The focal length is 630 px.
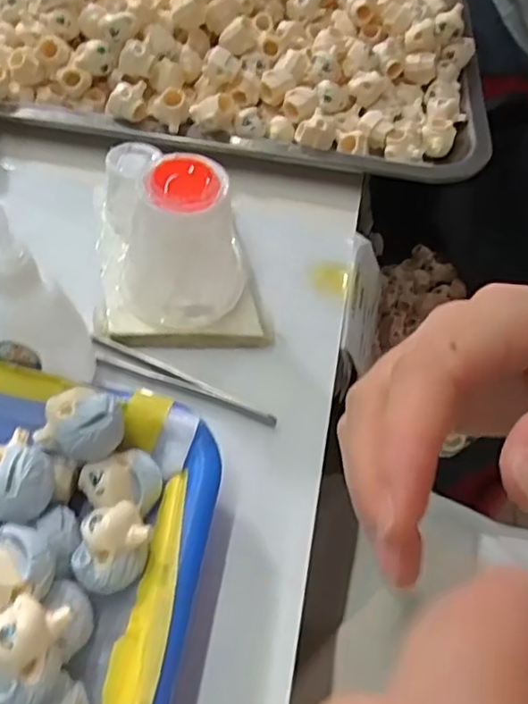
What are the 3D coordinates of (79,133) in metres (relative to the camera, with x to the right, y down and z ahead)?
(-0.110, -0.130, 0.356)

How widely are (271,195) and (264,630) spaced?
0.727 ft

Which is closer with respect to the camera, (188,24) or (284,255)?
(284,255)

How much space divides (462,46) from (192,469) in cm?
34.2

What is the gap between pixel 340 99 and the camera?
371 mm

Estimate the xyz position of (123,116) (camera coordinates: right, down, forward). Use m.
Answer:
(-0.081, -0.137, 0.348)

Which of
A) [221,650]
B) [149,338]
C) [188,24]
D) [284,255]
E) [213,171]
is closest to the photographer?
[221,650]

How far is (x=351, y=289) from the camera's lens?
318mm

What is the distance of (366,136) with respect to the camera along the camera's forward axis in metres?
0.36

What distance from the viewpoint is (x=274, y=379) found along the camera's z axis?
286 millimetres

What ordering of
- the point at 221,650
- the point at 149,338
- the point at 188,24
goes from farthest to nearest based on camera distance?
1. the point at 188,24
2. the point at 149,338
3. the point at 221,650

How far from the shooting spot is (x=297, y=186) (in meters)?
0.35

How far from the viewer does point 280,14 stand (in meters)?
0.39

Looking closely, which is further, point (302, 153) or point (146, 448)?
point (302, 153)

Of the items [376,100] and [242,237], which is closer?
[242,237]

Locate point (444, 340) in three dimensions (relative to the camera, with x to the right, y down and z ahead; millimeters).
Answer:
(47, -3, 169)

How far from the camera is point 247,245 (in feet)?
1.07

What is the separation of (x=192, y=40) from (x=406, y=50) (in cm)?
13.8

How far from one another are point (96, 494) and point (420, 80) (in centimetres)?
32.6

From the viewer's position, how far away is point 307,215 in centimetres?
34.1

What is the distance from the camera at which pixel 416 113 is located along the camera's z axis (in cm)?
38.6

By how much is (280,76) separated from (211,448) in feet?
0.78

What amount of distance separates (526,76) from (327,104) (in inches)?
29.21
